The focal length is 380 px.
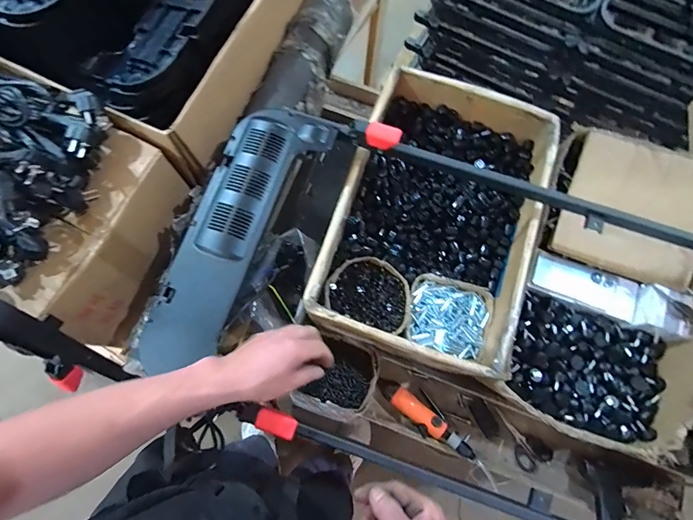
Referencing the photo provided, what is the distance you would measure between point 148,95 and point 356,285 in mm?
494

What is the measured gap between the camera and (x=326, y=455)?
1.280 metres

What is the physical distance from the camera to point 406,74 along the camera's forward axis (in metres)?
0.753

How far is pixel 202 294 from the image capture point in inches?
23.01

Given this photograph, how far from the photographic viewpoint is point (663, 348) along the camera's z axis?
745mm

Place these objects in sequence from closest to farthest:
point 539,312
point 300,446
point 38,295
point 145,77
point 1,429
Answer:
point 1,429 → point 38,295 → point 145,77 → point 539,312 → point 300,446

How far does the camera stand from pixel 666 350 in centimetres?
74.3

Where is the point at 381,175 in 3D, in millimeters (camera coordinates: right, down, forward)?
(77, -183, 823)

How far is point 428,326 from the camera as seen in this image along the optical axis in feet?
2.416

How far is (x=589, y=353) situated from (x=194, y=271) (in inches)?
29.67

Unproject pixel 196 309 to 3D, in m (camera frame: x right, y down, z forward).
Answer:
(-0.231, 0.075, 0.581)

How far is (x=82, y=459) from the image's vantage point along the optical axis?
37.5 cm

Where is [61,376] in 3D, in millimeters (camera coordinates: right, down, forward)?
(-441, 179, 586)

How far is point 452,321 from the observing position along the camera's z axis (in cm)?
73.9

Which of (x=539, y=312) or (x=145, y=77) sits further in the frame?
(x=539, y=312)

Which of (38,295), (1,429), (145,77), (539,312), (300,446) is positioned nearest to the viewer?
(1,429)

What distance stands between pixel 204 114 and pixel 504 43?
1.195m

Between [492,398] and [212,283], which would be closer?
[212,283]

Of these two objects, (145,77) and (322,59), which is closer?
(145,77)

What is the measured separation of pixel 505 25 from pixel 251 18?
997 mm

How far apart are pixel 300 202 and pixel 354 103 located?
0.989 feet

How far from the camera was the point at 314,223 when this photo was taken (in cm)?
98.0

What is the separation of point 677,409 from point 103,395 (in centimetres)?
90.2
